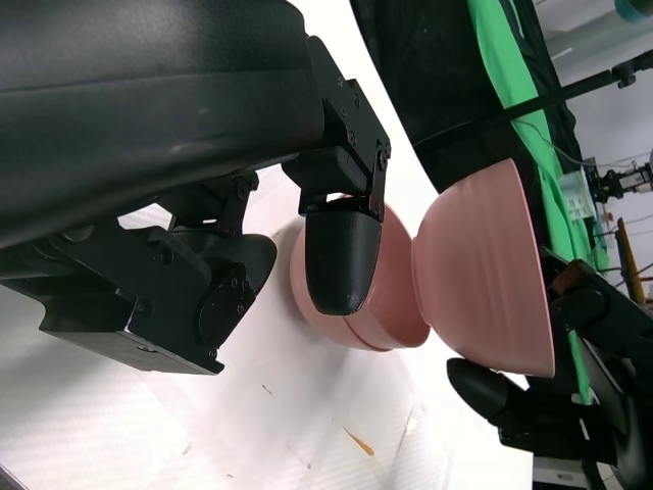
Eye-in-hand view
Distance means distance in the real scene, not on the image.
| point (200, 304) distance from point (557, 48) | 1763 mm |
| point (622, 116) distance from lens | 1635 mm |
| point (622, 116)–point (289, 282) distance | 1887 mm |
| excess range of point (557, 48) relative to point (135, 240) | 1376 mm |
